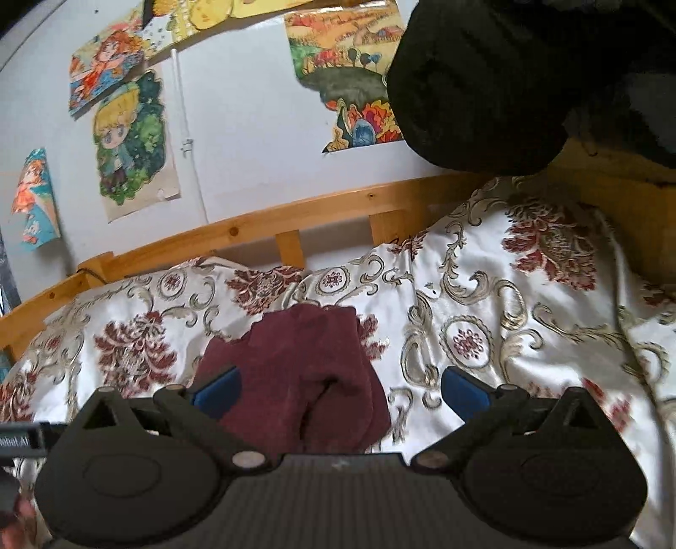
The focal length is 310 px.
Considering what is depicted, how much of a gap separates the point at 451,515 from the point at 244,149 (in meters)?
0.706

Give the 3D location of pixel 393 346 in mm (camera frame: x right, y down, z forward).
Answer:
(63, 63, 374)

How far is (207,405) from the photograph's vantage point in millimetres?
89

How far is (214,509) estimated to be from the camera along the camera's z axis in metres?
0.041

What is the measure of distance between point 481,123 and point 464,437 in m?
0.359

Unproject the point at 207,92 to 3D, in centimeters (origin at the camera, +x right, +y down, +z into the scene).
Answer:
(-30.2, -45.6, 55.5)

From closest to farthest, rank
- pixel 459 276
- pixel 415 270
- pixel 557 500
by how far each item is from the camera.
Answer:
pixel 557 500 → pixel 459 276 → pixel 415 270

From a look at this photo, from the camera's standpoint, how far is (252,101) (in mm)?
569

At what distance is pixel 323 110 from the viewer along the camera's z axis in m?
0.577

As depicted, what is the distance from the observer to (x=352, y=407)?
0.878 feet

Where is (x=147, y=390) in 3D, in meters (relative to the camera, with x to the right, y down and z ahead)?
(-0.293, 0.146, 0.392)

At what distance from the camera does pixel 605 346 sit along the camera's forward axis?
239 mm

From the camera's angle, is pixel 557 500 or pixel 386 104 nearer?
pixel 557 500

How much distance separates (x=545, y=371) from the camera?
0.248 meters

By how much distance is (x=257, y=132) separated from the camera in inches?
23.43

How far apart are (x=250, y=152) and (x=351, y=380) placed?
0.550 meters

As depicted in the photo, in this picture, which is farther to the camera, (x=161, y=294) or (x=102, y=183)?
(x=102, y=183)

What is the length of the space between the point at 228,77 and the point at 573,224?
72.6 cm

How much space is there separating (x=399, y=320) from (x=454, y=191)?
32.2 centimetres

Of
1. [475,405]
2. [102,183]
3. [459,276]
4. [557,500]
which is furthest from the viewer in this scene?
[102,183]

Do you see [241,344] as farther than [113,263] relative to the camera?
No

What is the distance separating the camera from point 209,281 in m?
0.585

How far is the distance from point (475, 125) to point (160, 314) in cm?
58.1
